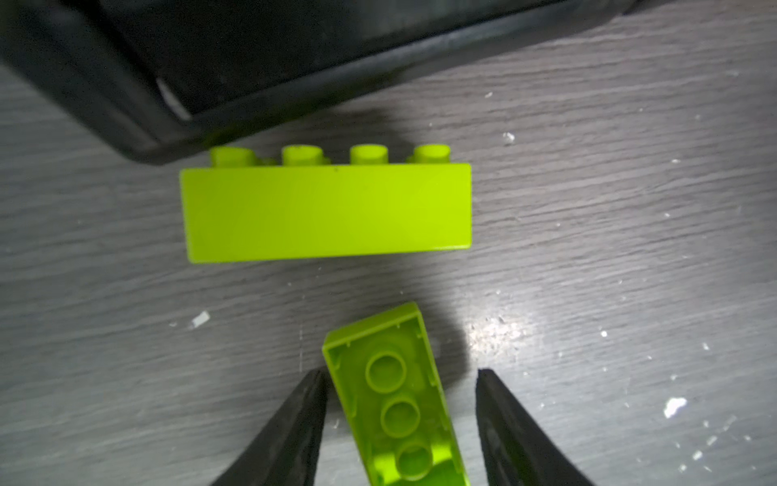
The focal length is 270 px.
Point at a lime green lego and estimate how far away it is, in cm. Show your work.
Pixel: (378, 358)
Edge pixels: (347, 420), (443, 393)
Apparent size = √((443 - 347)² + (420 - 393)²) = 100 px
True size ≈ 3.2 cm
Depth = focal length · true size / apparent size = 270 · 3.2 / 100 = 8.6 cm
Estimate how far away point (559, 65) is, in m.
0.095
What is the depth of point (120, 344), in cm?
8.8
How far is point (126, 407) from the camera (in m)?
0.090
